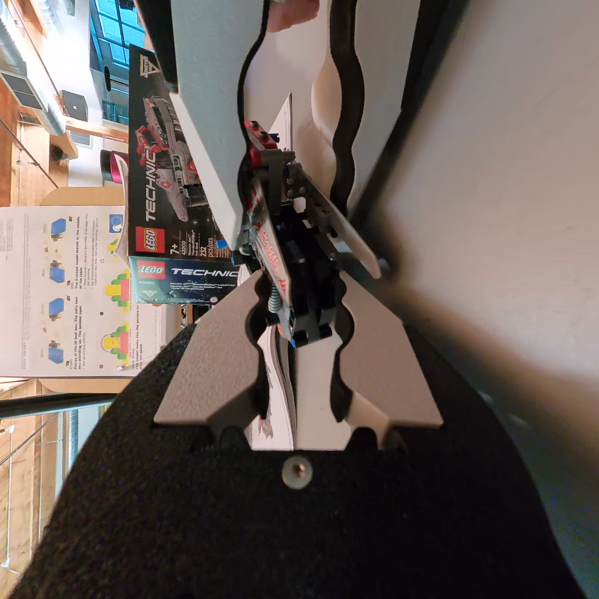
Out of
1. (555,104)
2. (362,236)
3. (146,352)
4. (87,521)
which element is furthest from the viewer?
(146,352)

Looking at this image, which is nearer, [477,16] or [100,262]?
[477,16]

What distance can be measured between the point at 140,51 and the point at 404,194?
0.404 meters

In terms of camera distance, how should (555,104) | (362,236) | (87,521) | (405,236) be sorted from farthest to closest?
(362,236) > (405,236) > (555,104) > (87,521)

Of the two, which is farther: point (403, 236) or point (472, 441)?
point (403, 236)

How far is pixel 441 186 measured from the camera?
0.101 metres

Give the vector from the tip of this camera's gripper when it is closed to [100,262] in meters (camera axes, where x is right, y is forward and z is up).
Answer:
(-0.329, 0.264, 0.046)

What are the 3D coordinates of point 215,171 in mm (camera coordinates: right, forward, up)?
(-32, 95, 49)

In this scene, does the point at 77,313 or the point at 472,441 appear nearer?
the point at 472,441

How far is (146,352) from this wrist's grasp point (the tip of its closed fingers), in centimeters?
37.3

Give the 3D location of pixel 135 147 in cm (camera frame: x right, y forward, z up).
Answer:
(-19.7, 30.3, 18.3)

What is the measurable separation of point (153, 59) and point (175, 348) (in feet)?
1.377

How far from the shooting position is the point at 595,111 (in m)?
0.064

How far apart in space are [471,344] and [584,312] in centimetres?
3.1

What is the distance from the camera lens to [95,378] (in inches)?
16.24

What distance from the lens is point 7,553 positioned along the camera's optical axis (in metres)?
4.184

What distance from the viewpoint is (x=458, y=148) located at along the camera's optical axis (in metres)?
0.095

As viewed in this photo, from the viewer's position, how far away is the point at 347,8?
0.268 ft

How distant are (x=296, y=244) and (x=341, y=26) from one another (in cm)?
8.0

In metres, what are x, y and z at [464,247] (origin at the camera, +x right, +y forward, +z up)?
(0.061, 0.093, 0.019)

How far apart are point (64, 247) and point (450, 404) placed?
22.28 inches

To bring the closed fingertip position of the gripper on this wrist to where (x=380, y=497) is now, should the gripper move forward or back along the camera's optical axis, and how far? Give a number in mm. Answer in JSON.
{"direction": "back", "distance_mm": 106}

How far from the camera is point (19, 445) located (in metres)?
4.027

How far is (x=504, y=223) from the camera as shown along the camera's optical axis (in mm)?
82

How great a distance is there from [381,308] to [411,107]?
0.303 feet

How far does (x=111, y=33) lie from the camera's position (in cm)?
488.8

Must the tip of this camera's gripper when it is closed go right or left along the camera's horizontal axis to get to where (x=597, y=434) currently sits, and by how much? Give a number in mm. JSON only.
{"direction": "right", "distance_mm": 76}
